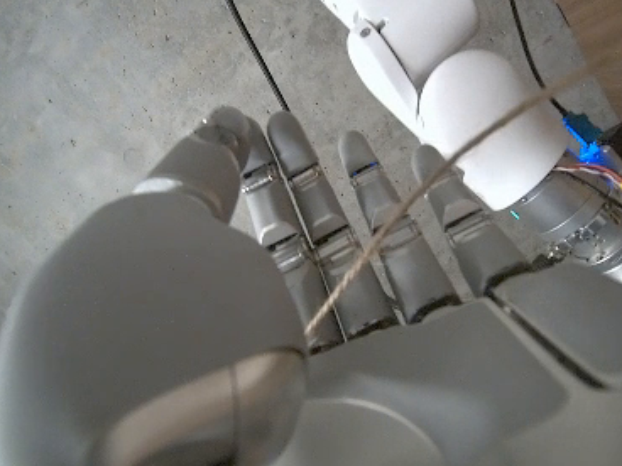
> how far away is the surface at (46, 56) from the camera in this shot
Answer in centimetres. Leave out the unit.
81.1
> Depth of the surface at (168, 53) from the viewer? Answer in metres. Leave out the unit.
0.773
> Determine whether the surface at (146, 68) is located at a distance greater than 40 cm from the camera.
Yes
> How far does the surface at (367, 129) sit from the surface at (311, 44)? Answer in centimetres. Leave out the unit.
18.1
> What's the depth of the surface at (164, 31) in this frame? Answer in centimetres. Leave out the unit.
76.4
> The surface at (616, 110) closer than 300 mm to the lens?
No
